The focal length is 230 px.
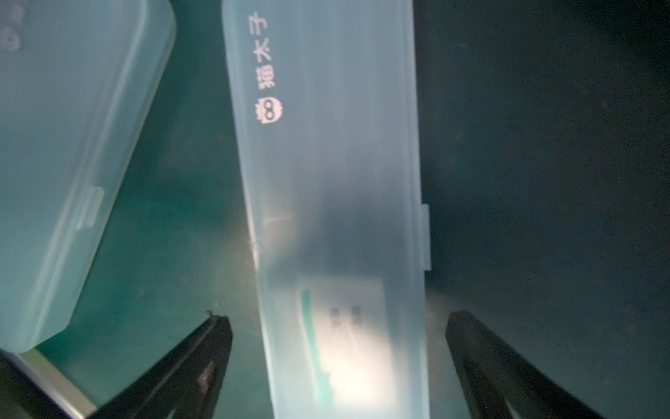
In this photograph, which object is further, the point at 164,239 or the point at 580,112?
the point at 164,239

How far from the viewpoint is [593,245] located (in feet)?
0.32

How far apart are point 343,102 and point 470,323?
3.77 inches

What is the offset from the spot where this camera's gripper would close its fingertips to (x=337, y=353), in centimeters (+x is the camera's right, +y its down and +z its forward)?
(-0.3, 1.5, 1.7)

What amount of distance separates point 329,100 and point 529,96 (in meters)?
0.08

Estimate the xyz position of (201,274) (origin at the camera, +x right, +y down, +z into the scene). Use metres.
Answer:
(-0.072, 0.036, 0.128)

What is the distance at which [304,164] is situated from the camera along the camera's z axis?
0.337 ft

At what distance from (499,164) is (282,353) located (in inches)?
5.07

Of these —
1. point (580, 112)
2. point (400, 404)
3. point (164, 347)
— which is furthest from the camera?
point (164, 347)

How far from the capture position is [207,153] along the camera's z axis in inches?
4.65

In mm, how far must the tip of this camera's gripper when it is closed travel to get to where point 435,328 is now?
47

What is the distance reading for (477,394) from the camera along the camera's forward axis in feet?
0.28

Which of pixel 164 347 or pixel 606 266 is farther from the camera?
pixel 164 347

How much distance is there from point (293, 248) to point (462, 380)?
8.4 centimetres

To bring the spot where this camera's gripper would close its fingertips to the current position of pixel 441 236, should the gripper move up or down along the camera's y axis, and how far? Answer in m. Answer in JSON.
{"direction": "up", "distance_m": 0.037}

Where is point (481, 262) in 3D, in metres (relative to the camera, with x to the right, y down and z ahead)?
(0.066, 0.024, 0.105)

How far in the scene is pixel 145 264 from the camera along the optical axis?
0.438 ft

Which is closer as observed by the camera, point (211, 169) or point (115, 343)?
point (211, 169)

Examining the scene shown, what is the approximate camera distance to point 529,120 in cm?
9.4

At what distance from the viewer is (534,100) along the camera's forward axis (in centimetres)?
9.3

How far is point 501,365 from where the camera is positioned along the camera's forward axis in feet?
0.24

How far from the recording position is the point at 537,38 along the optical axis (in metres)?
0.09

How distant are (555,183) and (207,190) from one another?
0.16 m

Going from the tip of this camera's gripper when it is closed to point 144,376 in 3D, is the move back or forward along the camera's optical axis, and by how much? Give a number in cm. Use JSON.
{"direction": "back", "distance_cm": 3.1}

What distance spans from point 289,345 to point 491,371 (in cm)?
8.4

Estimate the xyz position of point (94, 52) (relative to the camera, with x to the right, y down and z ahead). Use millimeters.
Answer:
(-109, -64, 106)

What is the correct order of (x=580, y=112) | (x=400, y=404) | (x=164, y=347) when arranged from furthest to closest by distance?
(x=164, y=347), (x=400, y=404), (x=580, y=112)
